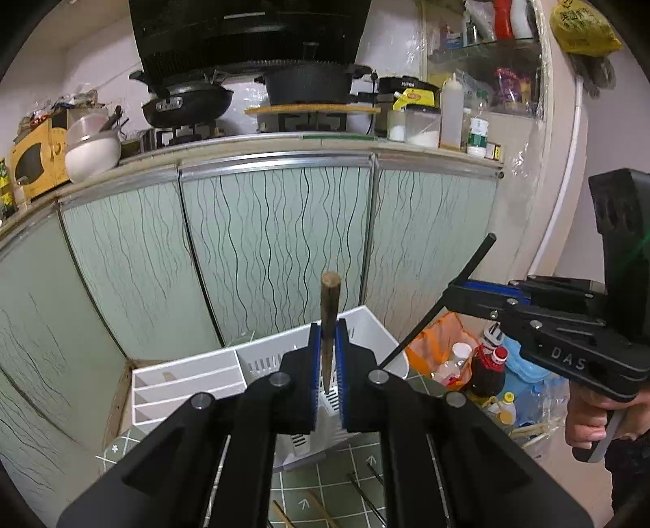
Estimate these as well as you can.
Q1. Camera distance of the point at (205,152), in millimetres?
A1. About 461 millimetres.

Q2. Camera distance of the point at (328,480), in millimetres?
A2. About 235 millimetres.

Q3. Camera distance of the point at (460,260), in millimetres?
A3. About 737 millimetres.

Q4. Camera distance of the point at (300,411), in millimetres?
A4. About 68 millimetres.

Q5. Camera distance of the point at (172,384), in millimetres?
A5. About 161 millimetres.

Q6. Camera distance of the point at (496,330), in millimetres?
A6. About 691 millimetres.

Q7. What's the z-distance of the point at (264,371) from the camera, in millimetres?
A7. About 234 millimetres.

